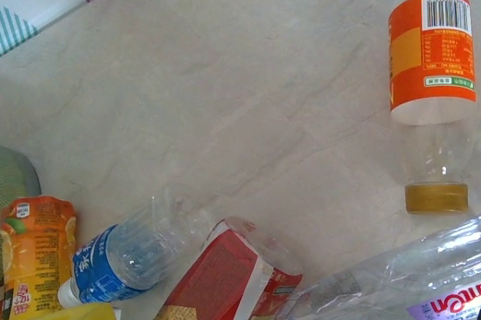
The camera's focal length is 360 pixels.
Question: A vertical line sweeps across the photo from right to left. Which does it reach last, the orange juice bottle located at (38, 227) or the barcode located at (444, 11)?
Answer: the orange juice bottle

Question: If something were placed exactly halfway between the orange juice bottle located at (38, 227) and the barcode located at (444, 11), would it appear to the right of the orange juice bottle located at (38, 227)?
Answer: yes

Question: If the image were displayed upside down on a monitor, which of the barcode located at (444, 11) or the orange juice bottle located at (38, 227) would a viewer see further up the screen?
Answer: the orange juice bottle

